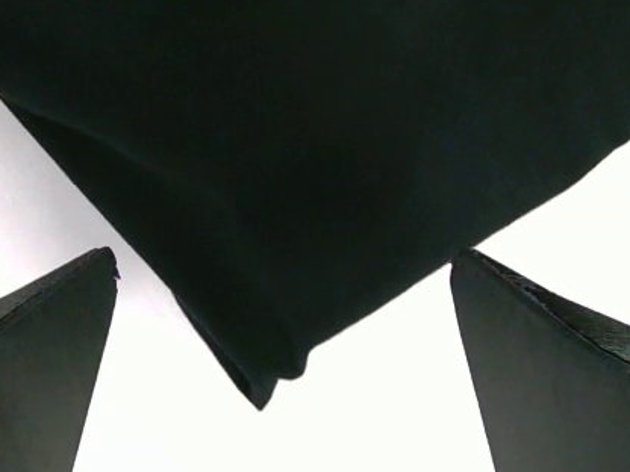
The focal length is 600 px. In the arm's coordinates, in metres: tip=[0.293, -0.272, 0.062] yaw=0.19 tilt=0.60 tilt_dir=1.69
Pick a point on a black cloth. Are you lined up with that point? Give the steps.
Black cloth: pixel (312, 49)
Spot straight below the gripper: (277, 216)
Offset right in the picture ~ 0.012 m
Offset up in the picture ~ 0.050 m
Picture right, in the arm's axes = (cos(yaw), sin(yaw)) = (cos(0.19), sin(0.19)) = (0.982, 0.189)
Picture up, in the arm's axes = (-sin(yaw), cos(yaw)) = (-0.189, 0.982)
Move = offset right * picture right + offset up * picture up = 0.012 * (0.982, 0.189) + 0.050 * (-0.189, 0.982) = (0.002, 0.051) m
New position = tip + move = (0.293, -0.272) + (0.002, 0.051) = (0.295, -0.221) m
Length of the move = sqrt(0.002**2 + 0.051**2) = 0.051 m
Lined up (within 0.02 m)? 0.051 >= 0.02, so no
